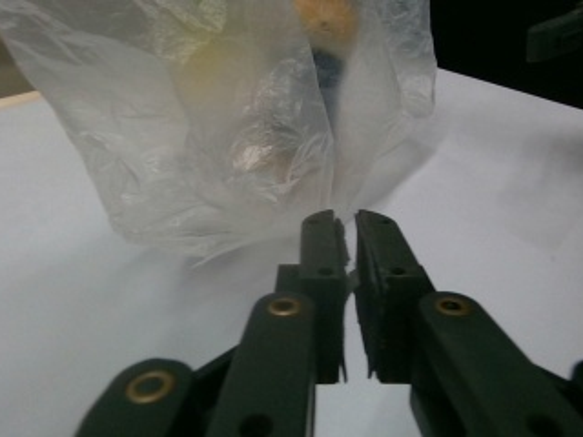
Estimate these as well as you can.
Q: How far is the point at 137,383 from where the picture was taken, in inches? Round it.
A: Depth: 2in.
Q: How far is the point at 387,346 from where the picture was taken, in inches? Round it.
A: Depth: 3in.
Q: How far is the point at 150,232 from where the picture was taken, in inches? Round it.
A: Depth: 8in.
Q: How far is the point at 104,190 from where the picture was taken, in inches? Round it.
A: Depth: 7in.
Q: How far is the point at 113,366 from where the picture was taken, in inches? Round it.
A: Depth: 8in.
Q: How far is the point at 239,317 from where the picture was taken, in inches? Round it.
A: Depth: 9in.
